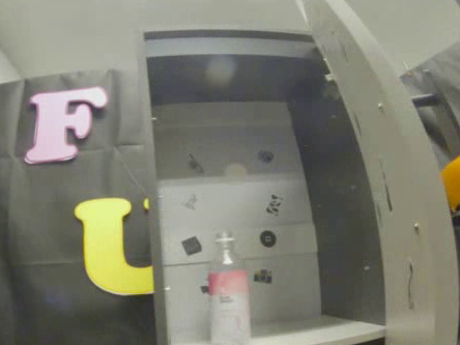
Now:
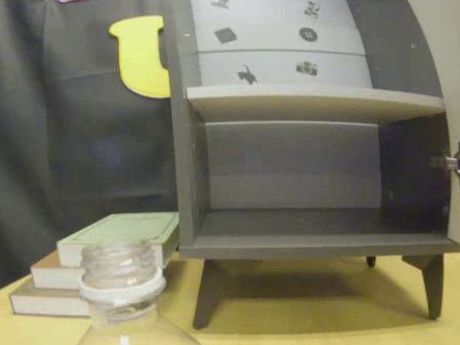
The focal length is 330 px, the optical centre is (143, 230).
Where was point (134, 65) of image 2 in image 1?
[98, 257]
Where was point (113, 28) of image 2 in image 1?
[78, 209]
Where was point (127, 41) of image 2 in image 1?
[92, 228]
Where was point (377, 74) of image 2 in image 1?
[328, 275]
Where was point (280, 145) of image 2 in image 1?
out of view
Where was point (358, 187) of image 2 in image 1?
out of view
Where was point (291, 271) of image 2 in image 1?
out of view
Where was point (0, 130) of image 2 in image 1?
out of view
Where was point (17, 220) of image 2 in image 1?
out of view
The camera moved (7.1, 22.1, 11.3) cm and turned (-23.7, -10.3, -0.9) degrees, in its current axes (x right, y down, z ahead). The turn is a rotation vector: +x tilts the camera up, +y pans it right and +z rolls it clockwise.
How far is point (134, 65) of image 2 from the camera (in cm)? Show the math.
Same point in image 1: (98, 257)
Lens distortion: too large to triangulate
Depth ≈ 87.5 cm
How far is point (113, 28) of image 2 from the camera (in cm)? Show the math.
Same point in image 1: (78, 209)
Lens distortion: too large to triangulate
Depth ≈ 86.2 cm
